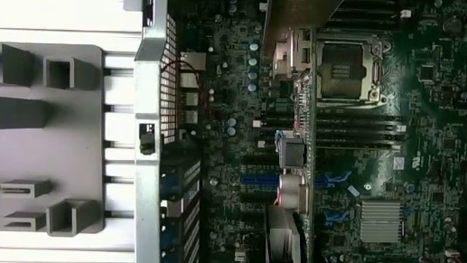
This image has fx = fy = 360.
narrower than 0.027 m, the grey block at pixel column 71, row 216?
No.
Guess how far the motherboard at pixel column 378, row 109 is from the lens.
Roughly 0.377 m.
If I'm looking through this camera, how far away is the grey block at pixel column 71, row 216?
Roughly 0.379 m.
